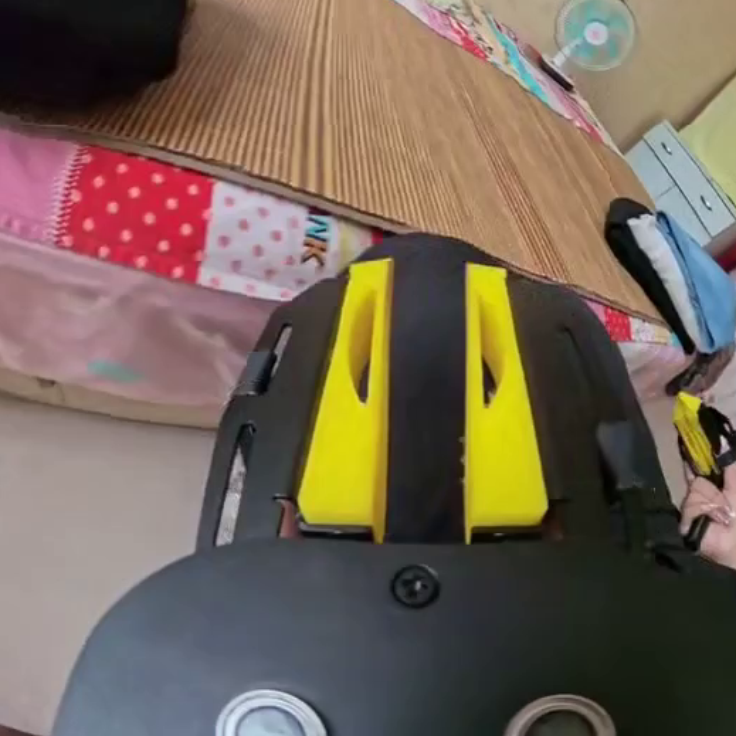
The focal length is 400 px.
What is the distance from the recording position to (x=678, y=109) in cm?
158.6

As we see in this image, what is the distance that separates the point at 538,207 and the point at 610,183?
57.8 centimetres

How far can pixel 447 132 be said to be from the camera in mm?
517

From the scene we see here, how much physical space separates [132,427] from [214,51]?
0.687 m

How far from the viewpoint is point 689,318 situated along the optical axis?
64.8cm

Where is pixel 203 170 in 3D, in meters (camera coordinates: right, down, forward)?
(-0.138, -0.149, 0.282)

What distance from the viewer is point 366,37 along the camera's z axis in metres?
0.530

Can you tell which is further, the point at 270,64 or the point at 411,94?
the point at 411,94

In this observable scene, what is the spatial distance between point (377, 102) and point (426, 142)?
87 millimetres

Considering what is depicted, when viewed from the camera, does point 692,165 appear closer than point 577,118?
No

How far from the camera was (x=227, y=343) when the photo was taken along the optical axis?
391mm

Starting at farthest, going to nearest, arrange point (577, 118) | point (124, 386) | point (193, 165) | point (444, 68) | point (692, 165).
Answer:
1. point (692, 165)
2. point (577, 118)
3. point (444, 68)
4. point (124, 386)
5. point (193, 165)

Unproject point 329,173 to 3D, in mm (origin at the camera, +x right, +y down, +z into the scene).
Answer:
(-41, -181, 348)

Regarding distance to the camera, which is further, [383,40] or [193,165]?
[383,40]

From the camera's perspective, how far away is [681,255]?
0.640 m

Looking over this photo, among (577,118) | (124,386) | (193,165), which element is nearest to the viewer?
(193,165)

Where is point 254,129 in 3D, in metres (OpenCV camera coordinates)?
(-0.114, -0.213, 0.321)

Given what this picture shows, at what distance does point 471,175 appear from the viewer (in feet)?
1.630

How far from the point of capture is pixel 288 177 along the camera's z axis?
31.9 centimetres

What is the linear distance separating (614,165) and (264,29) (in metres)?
1.194

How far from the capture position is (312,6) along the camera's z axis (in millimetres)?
485

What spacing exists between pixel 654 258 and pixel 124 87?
0.896 m

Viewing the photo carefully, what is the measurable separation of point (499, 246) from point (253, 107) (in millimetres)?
325
